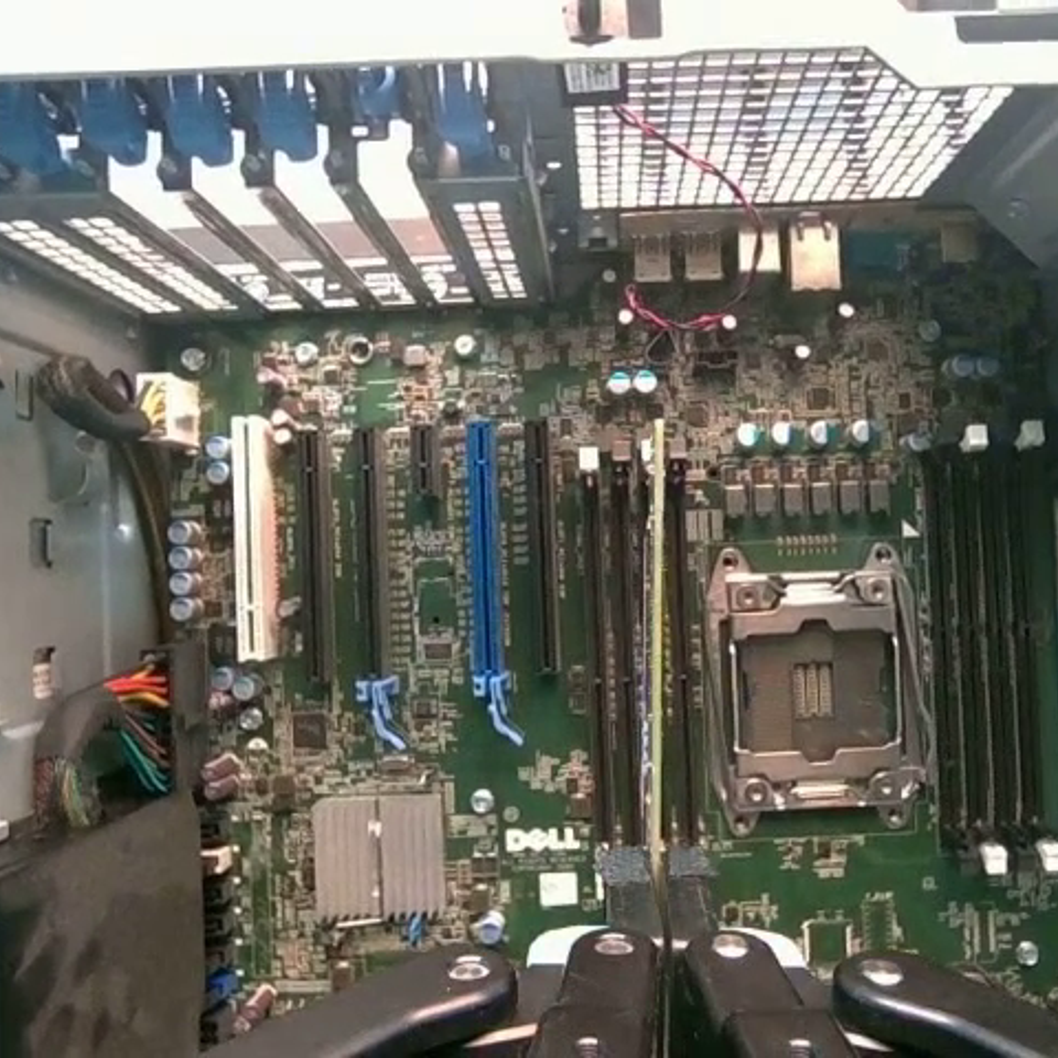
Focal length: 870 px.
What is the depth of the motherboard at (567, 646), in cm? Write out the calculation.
True size: about 30.5 cm
Edge pixels: (213, 669), (1052, 615)
Size in pixels = sqrt((1052 - 213)^2 + (669 - 615)^2) = 841 px
Distance = focal length * true size / size in pixels = 870 * 30.5 / 841 = 31.6 cm
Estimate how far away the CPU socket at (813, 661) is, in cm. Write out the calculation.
True size: about 8.3 cm
Edge pixels: (809, 574), (822, 807)
Size in pixels = sqrt((822 - 809)^2 + (807 - 574)^2) = 233 px
Distance = focal length * true size / size in pixels = 870 * 8.3 / 233 = 31.0 cm
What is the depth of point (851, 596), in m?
0.312
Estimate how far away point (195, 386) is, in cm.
31.6
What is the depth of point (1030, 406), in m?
0.318
